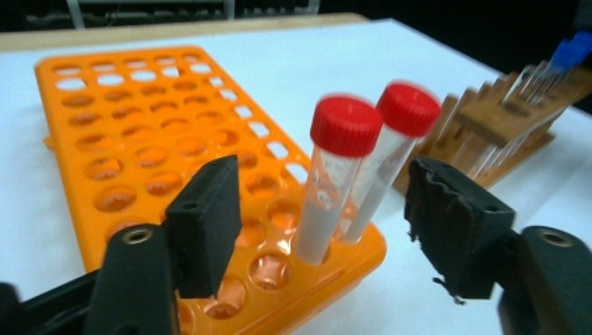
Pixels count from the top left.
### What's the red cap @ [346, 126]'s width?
~0.7 in

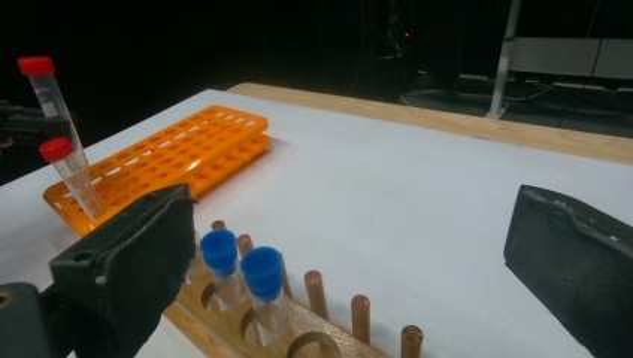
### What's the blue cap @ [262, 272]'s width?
~0.6 in

